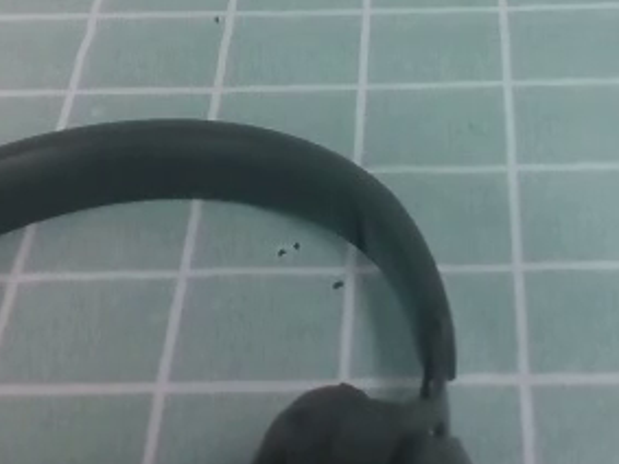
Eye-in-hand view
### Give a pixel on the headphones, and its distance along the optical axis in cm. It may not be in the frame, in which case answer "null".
(130,154), 45 cm

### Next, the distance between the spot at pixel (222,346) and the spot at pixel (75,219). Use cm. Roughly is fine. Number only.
8

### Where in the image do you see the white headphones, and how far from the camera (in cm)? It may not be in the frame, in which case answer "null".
null

